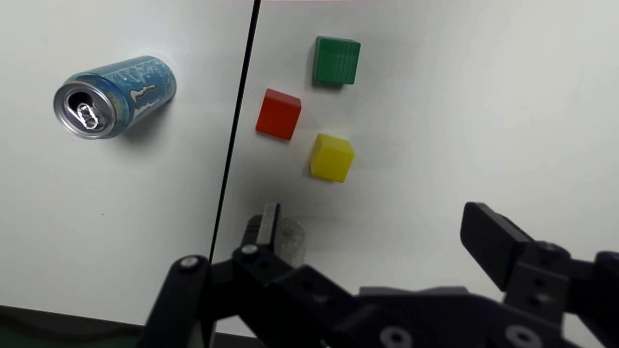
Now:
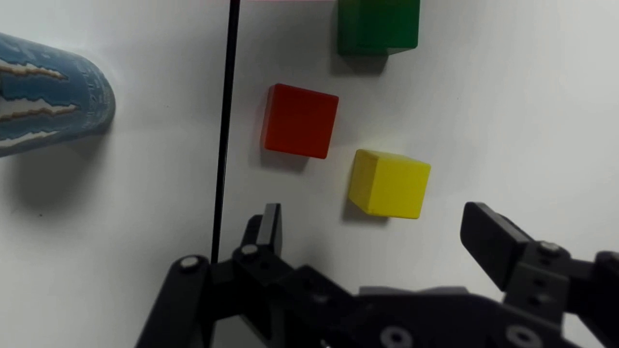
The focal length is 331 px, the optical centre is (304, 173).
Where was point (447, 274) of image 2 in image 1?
[370, 219]
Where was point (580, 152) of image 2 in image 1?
[478, 157]
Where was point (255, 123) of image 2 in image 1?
[256, 110]
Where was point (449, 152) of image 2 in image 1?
[381, 143]
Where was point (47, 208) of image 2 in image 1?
[136, 142]
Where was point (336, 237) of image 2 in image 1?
[299, 184]
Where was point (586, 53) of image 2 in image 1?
[493, 90]
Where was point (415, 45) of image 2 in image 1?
[352, 83]
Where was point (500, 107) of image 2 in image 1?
[422, 119]
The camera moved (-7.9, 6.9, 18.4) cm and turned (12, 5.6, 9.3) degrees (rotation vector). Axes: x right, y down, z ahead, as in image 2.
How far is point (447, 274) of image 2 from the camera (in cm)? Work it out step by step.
Same point in image 1: (370, 219)
Lens distortion: small
Without the rotation = (370, 219) rotated by (-12, -5.6, -9.3) degrees = (352, 282)
Parallax in x = 352 - 447 = -95 px
Pixels from centre = 352 - 304 = 48 px
Depth = (focal length * move right - pixels from centre * move ahead) / parallax = (331 * (-7.9) - 48 * 18.4) / (-95) = (-2614.9 - 883.2) / (-95) = -3498.1 / (-95) = 36.8 cm
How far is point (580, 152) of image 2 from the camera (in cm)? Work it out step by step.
Same point in image 1: (478, 157)
Lens distortion: small
Without the rotation = (478, 157) rotated by (-12, -5.6, -9.3) degrees = (440, 201)
Parallax in x = 440 - 580 = -140 px
Pixels from centre = 440 - 304 = 136 px
Depth = (focal length * move right - pixels from centre * move ahead) / parallax = (331 * (-7.9) - 136 * 18.4) / (-140) = (-2614.9 - 2502.4) / (-140) = -5117.3 / (-140) = 36.6 cm
